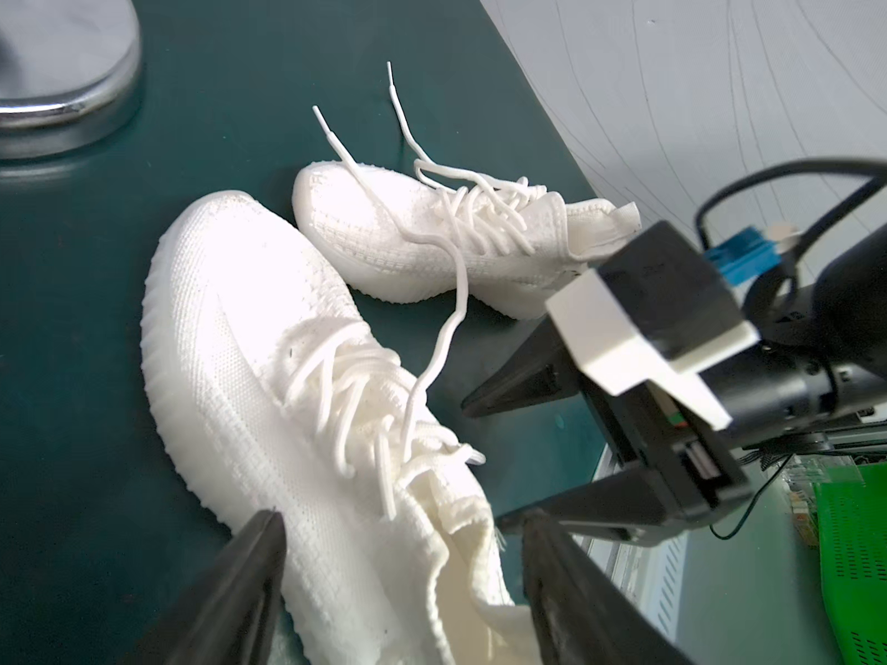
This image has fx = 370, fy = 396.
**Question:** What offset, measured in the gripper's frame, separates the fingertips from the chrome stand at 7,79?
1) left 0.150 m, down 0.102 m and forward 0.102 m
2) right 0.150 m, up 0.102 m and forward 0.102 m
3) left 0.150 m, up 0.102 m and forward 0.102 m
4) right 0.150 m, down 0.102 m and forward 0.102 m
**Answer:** 3

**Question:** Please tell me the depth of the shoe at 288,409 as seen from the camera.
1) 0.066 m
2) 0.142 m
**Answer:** 2

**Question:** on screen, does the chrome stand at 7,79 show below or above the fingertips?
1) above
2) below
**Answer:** 1

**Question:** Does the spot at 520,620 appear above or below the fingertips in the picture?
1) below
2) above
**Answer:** 1

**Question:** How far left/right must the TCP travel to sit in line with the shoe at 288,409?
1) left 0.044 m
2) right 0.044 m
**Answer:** 1

